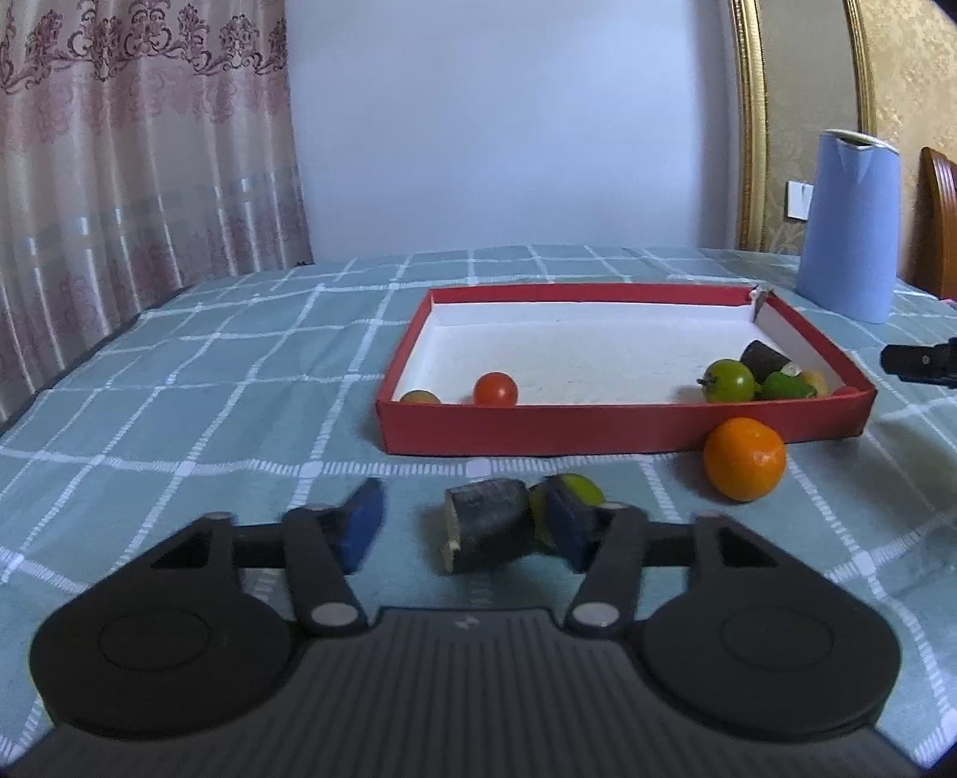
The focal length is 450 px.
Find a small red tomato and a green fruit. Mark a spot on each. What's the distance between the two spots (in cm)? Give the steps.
Small red tomato: pixel (493, 390), depth: about 24.9 cm
Green fruit: pixel (725, 382), depth: about 23.4 cm
Offset in the image plane: about 13.9 cm
Depth offset = 24.9 - 23.4 = 1.5 cm
Distance = sqrt(offset in the image plane^2 + depth offset^2) = sqrt(13.9^2 + 1.5^2) = 14.0 cm
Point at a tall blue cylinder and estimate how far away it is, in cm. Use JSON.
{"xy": [825, 279], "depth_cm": 40.7}
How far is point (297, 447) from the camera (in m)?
0.246
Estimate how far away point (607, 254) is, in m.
0.612
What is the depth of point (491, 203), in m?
1.101
